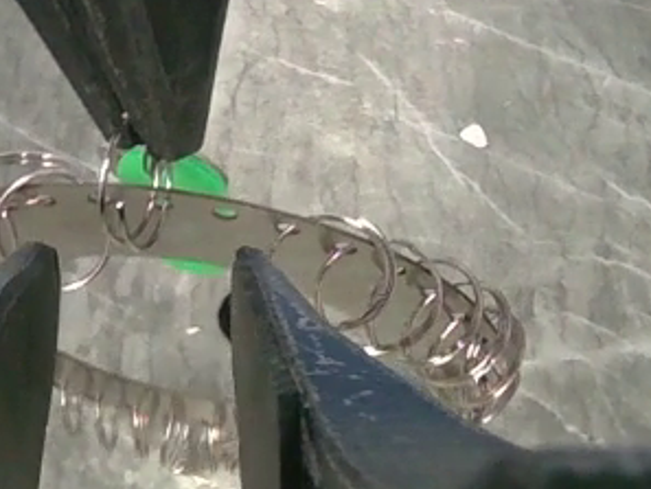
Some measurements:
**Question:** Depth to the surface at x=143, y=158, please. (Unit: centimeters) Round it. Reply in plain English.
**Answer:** Depth: 16 centimeters.

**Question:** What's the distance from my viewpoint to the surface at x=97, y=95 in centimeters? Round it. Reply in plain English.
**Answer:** I'd estimate 14 centimeters.

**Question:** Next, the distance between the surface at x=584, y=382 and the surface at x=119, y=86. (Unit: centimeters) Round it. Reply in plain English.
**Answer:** Just about 22 centimeters.

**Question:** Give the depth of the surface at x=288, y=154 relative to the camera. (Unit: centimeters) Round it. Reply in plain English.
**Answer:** About 35 centimeters from the camera.

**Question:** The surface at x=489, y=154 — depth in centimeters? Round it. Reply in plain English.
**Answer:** Maybe 36 centimeters.

